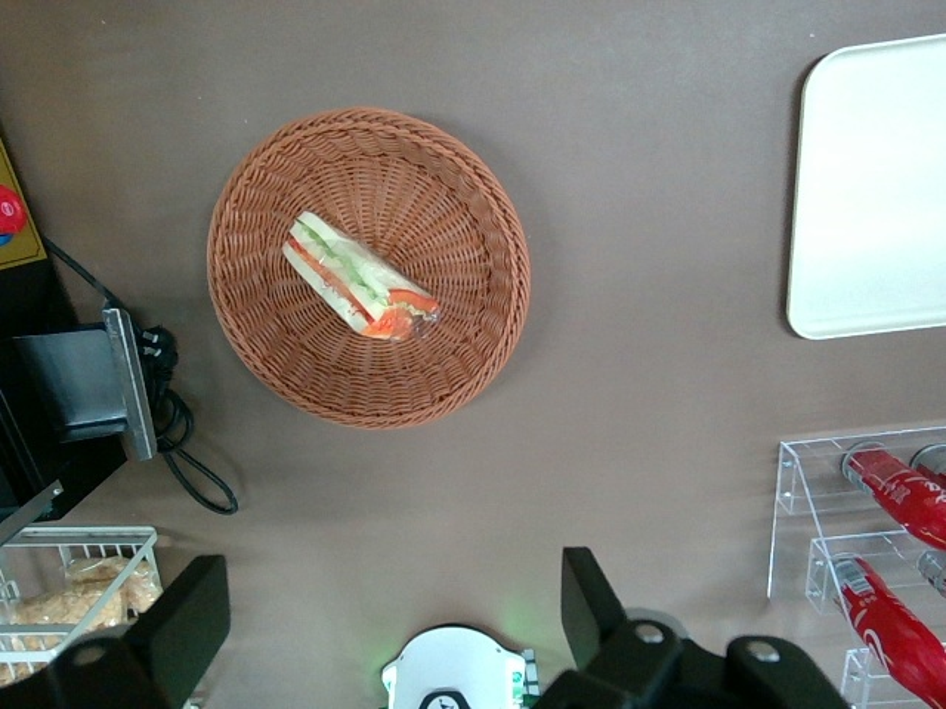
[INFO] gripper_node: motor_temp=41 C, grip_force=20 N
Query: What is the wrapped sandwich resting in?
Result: The sandwich is resting in a round wicker basket.
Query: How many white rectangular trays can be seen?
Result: There is one white rectangular tray.
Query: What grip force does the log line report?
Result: The log line reports a grip force of 20 N.
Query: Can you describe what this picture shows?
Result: Seen from above, a grey surface holds a wicker basket with a wrapped sandwich, a white tray, a clear rack of red bottles, a white wire basket with bagged items, and some dark equipment with a cable, with black gripper parts at the bottom edge.
Query: How far forward until the jaws are level with the round reddish-brown wicker basket at (444, 389)? Report lengths in millimetres. Answer in JSON.
Result: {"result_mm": 408}
